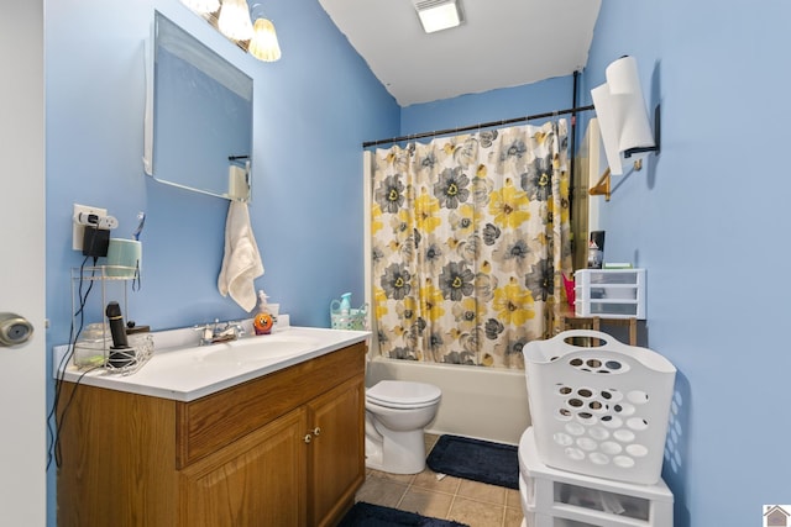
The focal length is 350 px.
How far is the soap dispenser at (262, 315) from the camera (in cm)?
160.6
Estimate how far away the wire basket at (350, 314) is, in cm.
219.9
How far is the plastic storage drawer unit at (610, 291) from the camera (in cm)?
127.1
